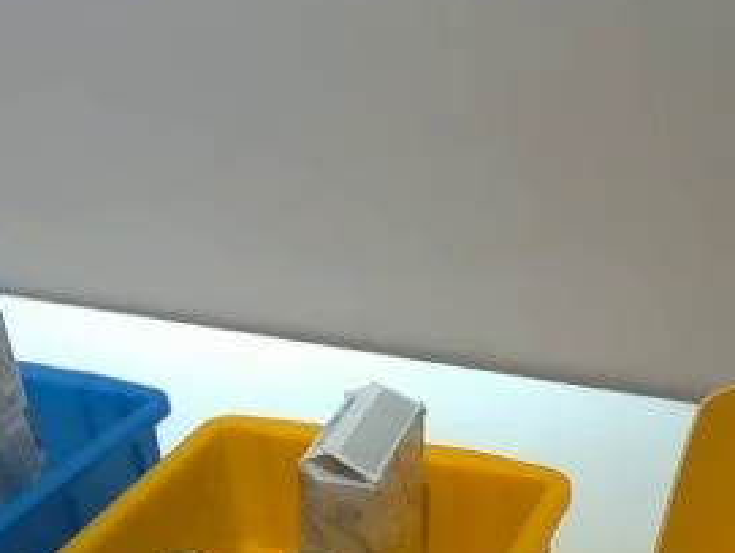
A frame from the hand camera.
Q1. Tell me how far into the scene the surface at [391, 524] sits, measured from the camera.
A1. 42.3 cm.

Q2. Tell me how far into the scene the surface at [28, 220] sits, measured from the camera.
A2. 79.9 cm.

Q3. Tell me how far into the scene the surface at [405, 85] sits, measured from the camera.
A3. 62.7 cm.

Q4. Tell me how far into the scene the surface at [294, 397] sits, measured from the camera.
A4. 66.8 cm.

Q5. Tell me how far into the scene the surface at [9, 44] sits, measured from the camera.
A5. 73.2 cm.

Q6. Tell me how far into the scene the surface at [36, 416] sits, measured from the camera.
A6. 57.4 cm.

